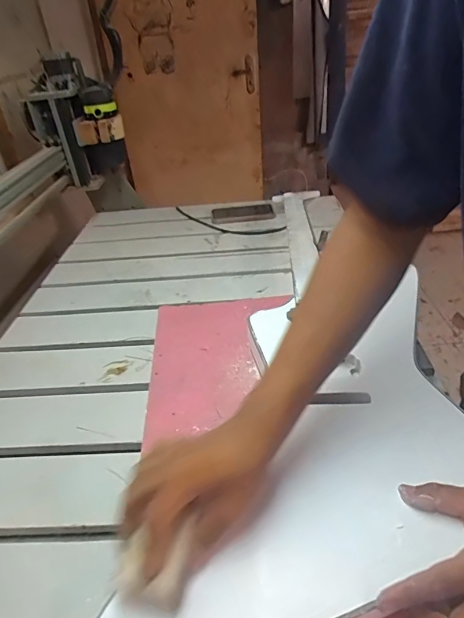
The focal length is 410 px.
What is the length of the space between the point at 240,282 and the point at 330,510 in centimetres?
50.2

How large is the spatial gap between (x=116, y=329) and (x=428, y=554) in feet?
1.79

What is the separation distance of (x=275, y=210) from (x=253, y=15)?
140.1cm

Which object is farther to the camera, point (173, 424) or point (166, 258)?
point (166, 258)

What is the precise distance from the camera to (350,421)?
45.2 centimetres

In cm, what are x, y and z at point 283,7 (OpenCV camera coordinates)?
(25.5, -148.0, 202.4)

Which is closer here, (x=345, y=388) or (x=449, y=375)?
(x=345, y=388)

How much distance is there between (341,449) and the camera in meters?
0.42

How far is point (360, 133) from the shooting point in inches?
13.60

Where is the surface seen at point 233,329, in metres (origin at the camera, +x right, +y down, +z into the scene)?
(0.002, 0.033, 0.677)

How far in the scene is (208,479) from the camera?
33.5 cm

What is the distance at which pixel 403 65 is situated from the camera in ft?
0.90

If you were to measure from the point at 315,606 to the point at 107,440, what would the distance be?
1.021ft

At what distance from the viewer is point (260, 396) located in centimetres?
37.2

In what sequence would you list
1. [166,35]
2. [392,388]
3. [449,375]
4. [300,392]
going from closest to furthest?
[300,392] → [392,388] → [449,375] → [166,35]

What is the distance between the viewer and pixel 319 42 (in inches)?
80.50

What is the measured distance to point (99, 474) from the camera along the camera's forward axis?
47.6 cm

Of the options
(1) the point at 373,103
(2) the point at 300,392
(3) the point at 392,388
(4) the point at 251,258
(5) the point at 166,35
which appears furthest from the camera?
(5) the point at 166,35

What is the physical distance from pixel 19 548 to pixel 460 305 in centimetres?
204.4

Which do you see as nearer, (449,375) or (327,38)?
(449,375)

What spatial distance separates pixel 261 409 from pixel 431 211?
221mm

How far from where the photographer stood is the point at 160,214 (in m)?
1.13

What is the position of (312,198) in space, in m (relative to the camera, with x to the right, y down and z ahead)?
(0.223, -0.305, 1.136)
